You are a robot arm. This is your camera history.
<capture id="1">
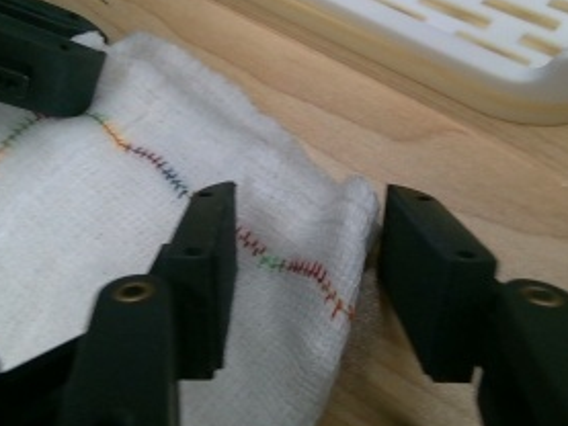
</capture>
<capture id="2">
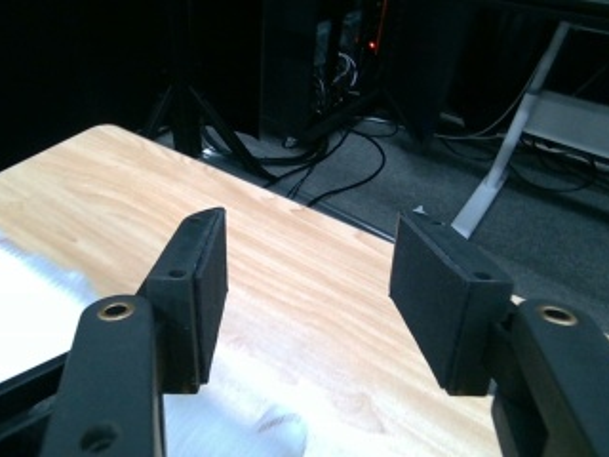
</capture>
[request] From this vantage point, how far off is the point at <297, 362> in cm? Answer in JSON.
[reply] {"answer_cm": 31.6}
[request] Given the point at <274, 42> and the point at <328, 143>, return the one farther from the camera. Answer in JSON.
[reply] {"answer": "point at <328, 143>"}
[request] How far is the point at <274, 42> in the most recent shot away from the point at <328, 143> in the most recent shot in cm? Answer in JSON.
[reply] {"answer_cm": 53.1}
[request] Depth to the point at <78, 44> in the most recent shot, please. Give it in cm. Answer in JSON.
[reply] {"answer_cm": 112.4}
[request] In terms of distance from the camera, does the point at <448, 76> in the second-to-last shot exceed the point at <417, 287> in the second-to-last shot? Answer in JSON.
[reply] {"answer": true}
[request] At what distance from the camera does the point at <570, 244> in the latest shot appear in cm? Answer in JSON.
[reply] {"answer_cm": 138.5}
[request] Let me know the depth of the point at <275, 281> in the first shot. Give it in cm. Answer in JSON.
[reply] {"answer_cm": 9.2}
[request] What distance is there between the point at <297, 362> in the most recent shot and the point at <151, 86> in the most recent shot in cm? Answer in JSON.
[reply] {"answer_cm": 135.3}
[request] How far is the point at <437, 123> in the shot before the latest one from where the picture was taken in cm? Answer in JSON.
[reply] {"answer_cm": 12.9}
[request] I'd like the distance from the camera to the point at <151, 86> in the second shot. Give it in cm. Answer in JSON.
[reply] {"answer_cm": 140.8}
